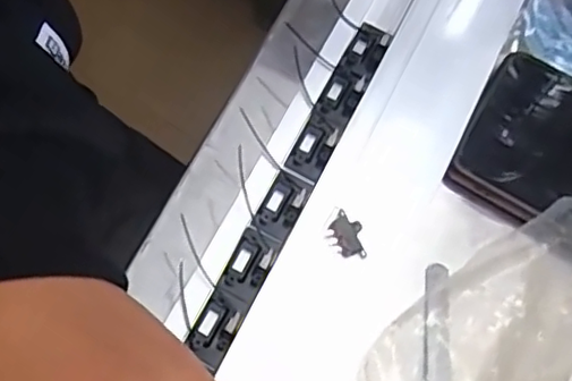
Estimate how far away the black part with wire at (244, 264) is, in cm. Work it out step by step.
Edge pixels: (264, 236), (235, 290)
True size ~ 2.6 cm
Size in the image = sqrt((264 - 235)**2 + (290 - 236)**2) = 61 px
Focal length ~ 700 px
Depth = focal length * true size / size in the image = 700 * 2.6 / 61 = 29.8 cm
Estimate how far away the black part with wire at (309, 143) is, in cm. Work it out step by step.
Edge pixels: (324, 117), (294, 173)
True size ~ 2.8 cm
Size in the image = sqrt((324 - 294)**2 + (173 - 117)**2) = 64 px
Depth = focal length * true size / size in the image = 700 * 2.8 / 64 = 30.6 cm
